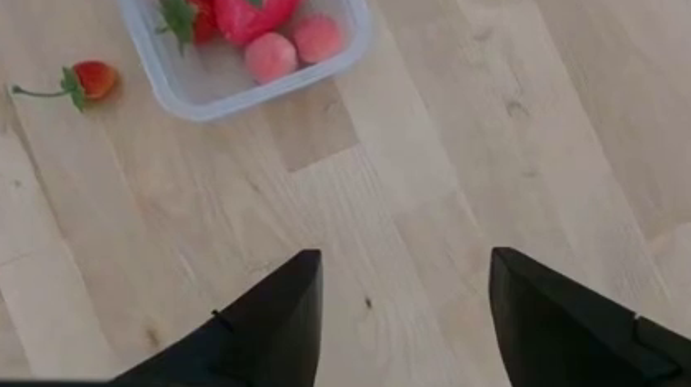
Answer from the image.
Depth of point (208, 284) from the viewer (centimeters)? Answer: I'd estimate 32.3 centimeters.
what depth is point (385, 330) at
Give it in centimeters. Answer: Looks like 32.4 centimeters.
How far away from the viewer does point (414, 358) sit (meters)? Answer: Roughly 0.323 meters.
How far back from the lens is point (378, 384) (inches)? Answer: Point (378, 384) sits about 12.7 inches away.
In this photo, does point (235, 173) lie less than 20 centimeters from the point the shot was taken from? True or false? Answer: false
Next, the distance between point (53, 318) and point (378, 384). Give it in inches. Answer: My estimate is 7.8 inches.
